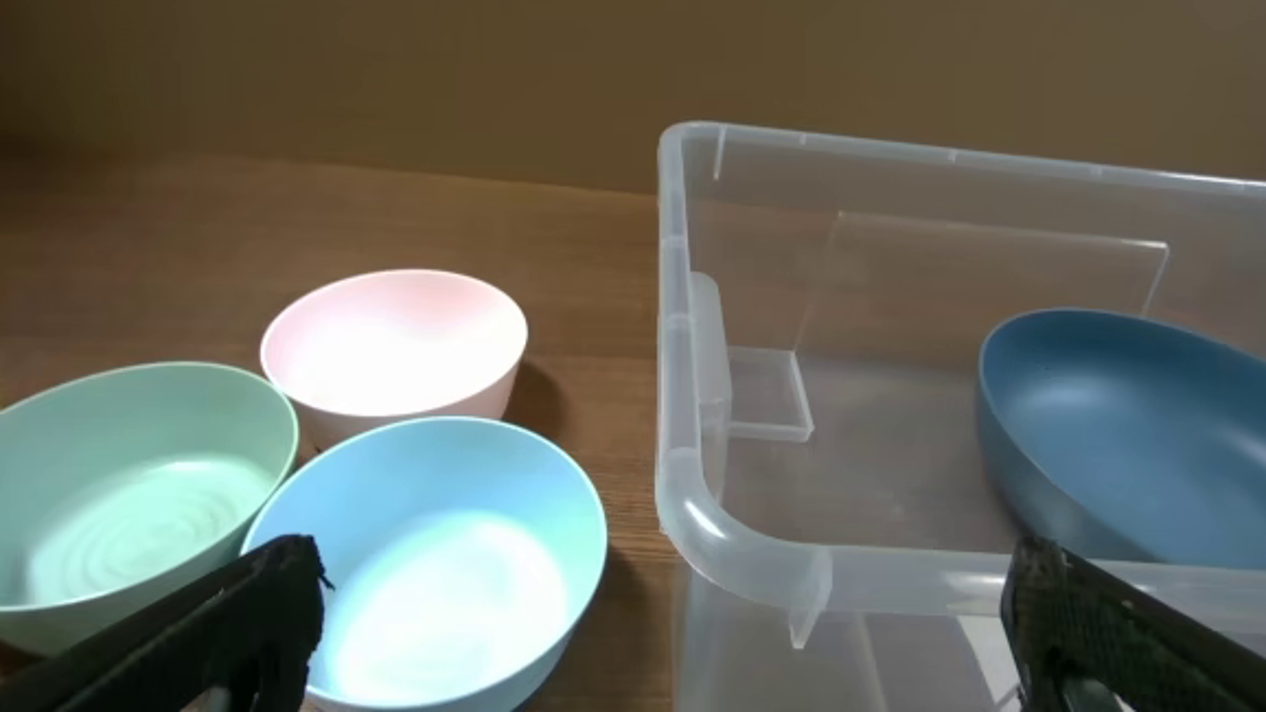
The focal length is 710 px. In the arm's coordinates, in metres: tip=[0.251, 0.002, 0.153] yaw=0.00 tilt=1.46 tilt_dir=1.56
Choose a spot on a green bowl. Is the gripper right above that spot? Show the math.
Green bowl: at (128, 469)
Spot straight below the gripper: below the image
Gap right in the image ≈ -0.213 m
Gap up in the image ≈ 0.153 m
Image right, in the arm's axes = (cos(yaw), sin(yaw)) = (cos(0.00), sin(0.00)) = (1.000, 0.000)
Image up, in the arm's axes = (-sin(yaw), cos(yaw)) = (0.000, 1.000)
Move = gap right × image right + gap up × image up = -0.213 × (1.000, 0.000) + 0.153 × (0.000, 1.000) = (-0.213, 0.153) m
Target = tip + move = (0.251, 0.002) + (-0.213, 0.153) = (0.038, 0.155) m
Distance to move = √((-0.213)² + 0.153²) = 0.262 m
Lined up (within 0.02 m)? 0.262 ≥ 0.02, so no
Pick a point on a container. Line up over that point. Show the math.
Container: at (857, 250)
Spot straight below the gripper: below the image
Gap right in the image ≈ 0.114 m
Gap up in the image ≈ 0.289 m
Image right, in the arm's axes = (cos(yaw), sin(yaw)) = (cos(0.00), sin(0.00)) = (1.000, 0.000)
Image up, in the arm's axes = (-sin(yaw), cos(yaw)) = (0.000, 1.000)
Move = gap right × image right + gap up × image up = 0.114 × (1.000, 0.000) + 0.289 × (0.000, 1.000) = (0.114, 0.289) m
Target = tip + move = (0.251, 0.002) + (0.114, 0.289) = (0.365, 0.291) m
Distance to move = √(0.114² + 0.289²) = 0.311 m
Lined up before the move (within 0.02 m)? 0.311 ≥ 0.02, so no
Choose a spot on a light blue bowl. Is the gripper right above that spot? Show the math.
Light blue bowl: at (450, 507)
Spot straight below the gripper: below the image
Gap right in the image ≈ -0.075 m
Gap up in the image ≈ 0.146 m
Image right, in the arm's axes = (cos(yaw), sin(yaw)) = (cos(0.00), sin(0.00)) = (1.000, 0.000)
Image up, in the arm's axes = (-sin(yaw), cos(yaw)) = (0.000, 1.000)
Move = gap right × image right + gap up × image up = -0.075 × (1.000, 0.000) + 0.146 × (0.000, 1.000) = (-0.075, 0.146) m
Target = tip + move = (0.251, 0.002) + (-0.075, 0.146) = (0.176, 0.148) m
Distance to move = √((-0.075)² + 0.146²) = 0.164 m
Lined up (within 0.02 m)? 0.164 ≥ 0.02, so no
